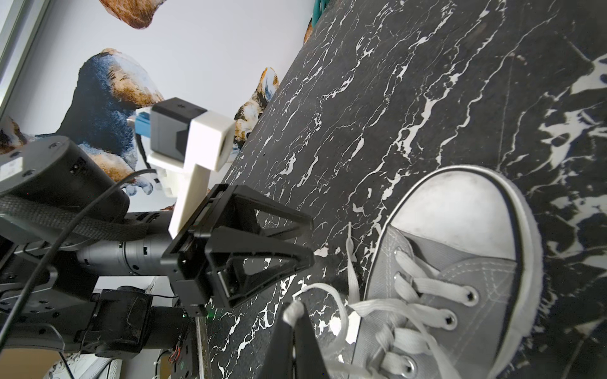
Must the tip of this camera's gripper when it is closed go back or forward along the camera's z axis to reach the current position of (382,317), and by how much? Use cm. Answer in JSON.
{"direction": "forward", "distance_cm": 4.2}

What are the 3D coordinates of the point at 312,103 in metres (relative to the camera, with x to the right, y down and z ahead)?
(0.032, -0.151, 0.386)

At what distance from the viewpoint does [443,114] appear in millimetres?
205

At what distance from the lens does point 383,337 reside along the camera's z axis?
0.412 feet

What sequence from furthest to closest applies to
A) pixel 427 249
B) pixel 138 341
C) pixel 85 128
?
pixel 85 128 → pixel 138 341 → pixel 427 249

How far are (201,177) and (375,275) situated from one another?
154 millimetres

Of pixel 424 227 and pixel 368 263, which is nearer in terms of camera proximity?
pixel 424 227

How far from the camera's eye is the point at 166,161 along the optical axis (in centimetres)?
14.9

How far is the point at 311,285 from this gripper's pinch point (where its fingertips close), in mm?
154

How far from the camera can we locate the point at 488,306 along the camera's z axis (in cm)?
11.0

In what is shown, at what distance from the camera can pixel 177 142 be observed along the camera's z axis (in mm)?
144

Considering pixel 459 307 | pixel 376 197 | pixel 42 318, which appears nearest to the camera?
pixel 459 307

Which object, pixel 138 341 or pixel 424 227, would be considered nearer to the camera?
pixel 424 227

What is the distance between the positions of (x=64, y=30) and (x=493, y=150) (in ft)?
2.234

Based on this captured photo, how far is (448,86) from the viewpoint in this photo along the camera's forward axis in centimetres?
21.2

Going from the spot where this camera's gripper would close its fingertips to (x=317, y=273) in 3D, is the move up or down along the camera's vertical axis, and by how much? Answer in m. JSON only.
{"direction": "down", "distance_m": 0.035}

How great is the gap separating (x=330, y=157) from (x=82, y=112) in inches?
21.25

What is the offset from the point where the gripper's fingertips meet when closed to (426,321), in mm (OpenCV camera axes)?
(68, 15, 22)

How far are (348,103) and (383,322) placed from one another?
0.269m

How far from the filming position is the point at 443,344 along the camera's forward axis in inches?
4.39

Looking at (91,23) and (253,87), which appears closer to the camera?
(91,23)

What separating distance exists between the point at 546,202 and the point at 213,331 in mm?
205

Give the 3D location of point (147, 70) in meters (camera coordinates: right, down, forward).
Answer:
(-0.328, -0.254, 0.473)

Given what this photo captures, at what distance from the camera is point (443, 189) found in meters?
0.142

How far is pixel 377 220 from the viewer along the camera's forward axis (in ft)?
0.697

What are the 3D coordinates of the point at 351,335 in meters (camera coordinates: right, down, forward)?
(0.049, 0.116, 0.183)

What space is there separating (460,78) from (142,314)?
0.522 metres
